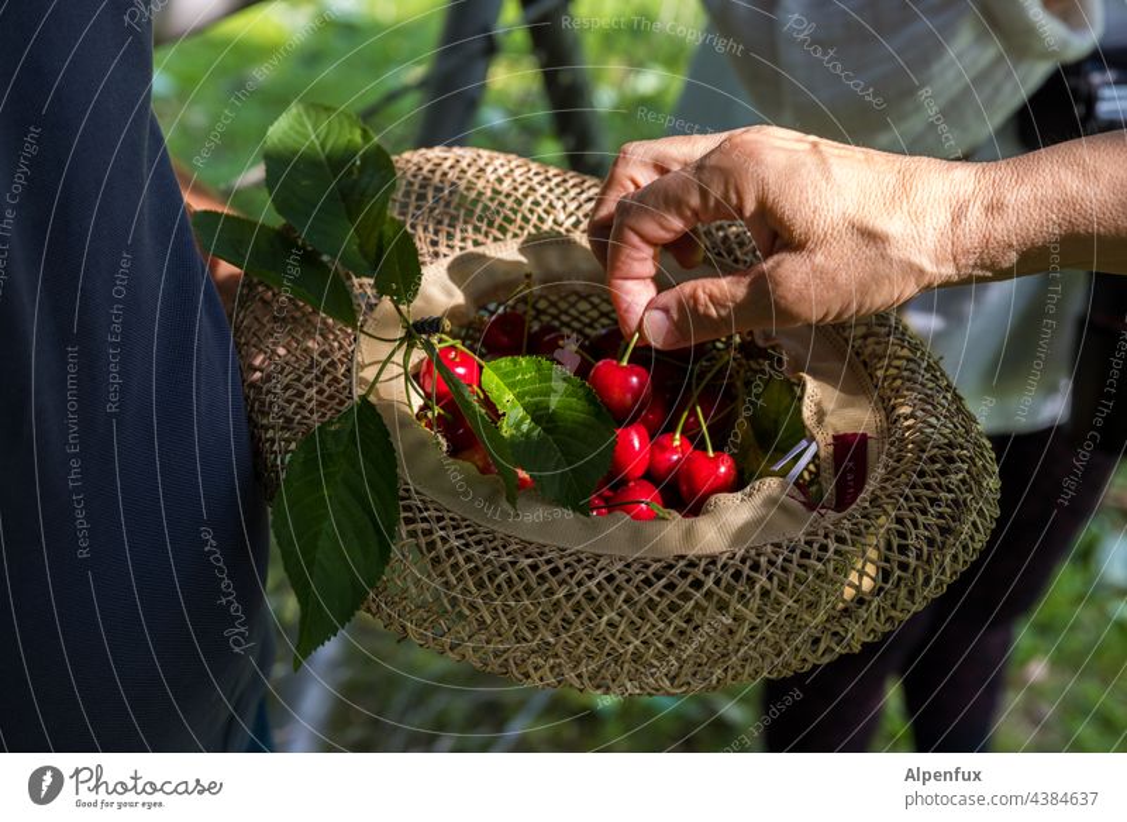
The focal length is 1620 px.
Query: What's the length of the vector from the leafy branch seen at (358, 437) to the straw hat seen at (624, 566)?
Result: 11.1 centimeters
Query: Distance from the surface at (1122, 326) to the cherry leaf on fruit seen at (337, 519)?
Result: 45.1 centimeters
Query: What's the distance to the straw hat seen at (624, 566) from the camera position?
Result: 59.4 centimeters
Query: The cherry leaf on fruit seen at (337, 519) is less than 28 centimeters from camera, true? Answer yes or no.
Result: No
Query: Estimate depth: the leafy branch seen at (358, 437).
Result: 60.7 centimeters
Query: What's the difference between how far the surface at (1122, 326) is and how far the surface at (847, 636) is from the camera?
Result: 23.5 centimeters
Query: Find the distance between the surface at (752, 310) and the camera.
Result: 64.4 centimeters
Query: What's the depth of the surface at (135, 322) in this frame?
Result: 58.3 centimeters
